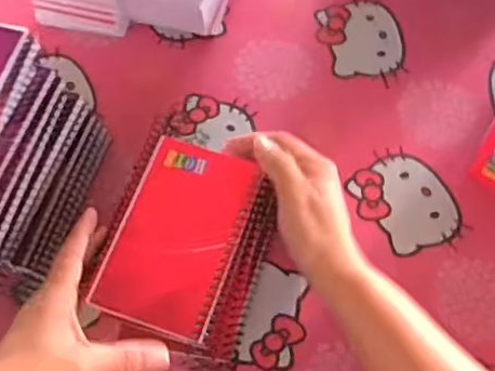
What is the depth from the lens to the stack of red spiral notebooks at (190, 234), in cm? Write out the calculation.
Opposite edges: (221, 151), (159, 336)
True size parallel to the image plane: about 14.0 cm
Size in pixels = sqrt((221 - 159)^2 + (336 - 151)^2) = 195 px
Focal length: about 620 px
Distance from the camera = focal length * true size / size in pixels = 620 * 14.0 / 195 = 44.5 cm
